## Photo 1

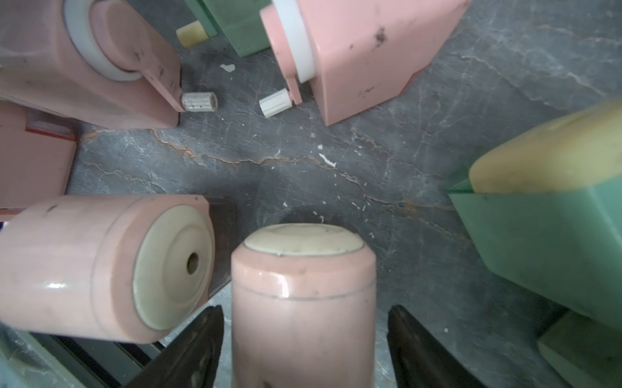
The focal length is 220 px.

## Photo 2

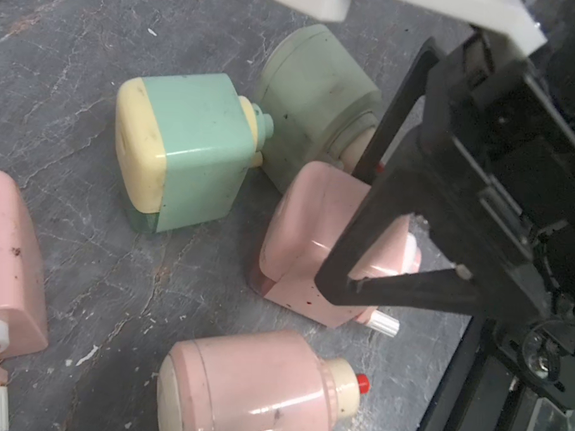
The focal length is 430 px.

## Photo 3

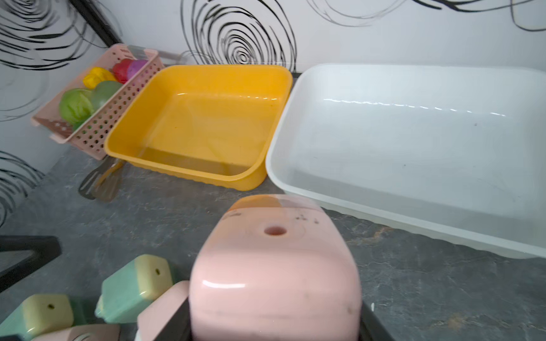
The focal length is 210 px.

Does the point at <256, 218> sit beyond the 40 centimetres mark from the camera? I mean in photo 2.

Nope

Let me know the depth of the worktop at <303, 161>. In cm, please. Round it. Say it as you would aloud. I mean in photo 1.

Fifteen centimetres

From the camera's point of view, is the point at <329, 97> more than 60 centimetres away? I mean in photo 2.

Nope

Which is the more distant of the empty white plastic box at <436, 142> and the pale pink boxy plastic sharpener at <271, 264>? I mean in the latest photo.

The empty white plastic box

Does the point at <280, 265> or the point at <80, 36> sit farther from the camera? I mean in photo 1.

The point at <80, 36>

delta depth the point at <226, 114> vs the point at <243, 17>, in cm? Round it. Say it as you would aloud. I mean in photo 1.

Four centimetres

